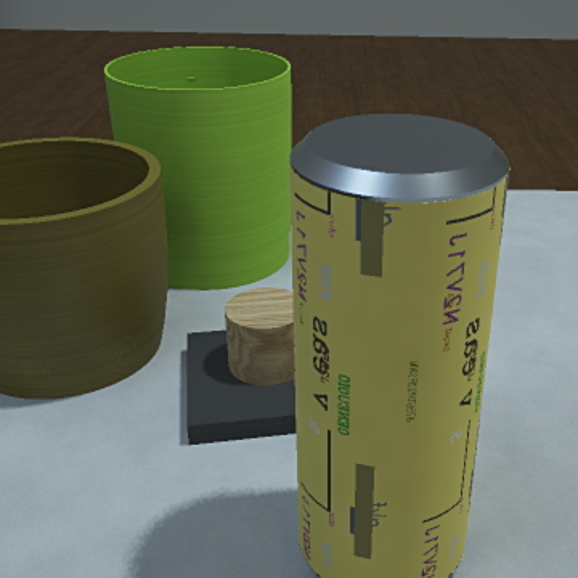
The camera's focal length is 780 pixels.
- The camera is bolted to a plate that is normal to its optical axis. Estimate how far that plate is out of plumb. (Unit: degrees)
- 29°
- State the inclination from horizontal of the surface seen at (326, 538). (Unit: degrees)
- 90°
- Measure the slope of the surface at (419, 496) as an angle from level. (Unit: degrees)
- 90°
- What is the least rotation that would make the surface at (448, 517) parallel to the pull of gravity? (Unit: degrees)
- 0°
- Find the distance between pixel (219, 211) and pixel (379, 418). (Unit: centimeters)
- 20 centimeters
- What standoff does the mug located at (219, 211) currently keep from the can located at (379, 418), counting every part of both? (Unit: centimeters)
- 15 centimeters
